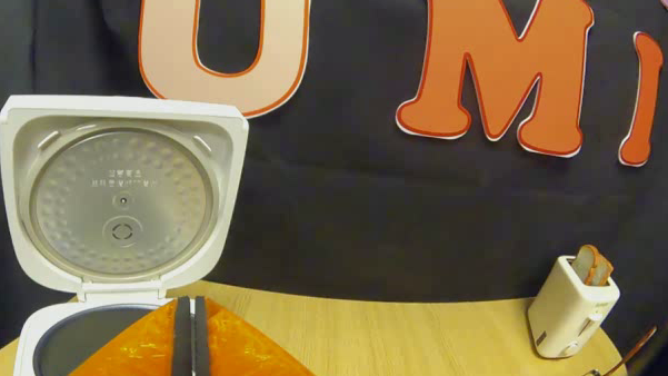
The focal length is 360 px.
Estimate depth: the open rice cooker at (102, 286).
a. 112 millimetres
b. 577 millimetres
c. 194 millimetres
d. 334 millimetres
d.

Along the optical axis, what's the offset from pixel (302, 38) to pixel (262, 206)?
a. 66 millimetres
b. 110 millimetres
b.

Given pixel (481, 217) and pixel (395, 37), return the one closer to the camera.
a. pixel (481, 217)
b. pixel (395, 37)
b.

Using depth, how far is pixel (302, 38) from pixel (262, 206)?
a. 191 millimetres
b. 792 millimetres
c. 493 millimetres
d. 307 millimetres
d.

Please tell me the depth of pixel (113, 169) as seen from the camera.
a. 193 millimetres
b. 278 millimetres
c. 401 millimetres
b.

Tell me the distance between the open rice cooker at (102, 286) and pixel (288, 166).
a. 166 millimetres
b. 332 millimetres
b.

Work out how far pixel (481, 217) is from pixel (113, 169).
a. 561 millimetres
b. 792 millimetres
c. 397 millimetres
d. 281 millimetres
a.

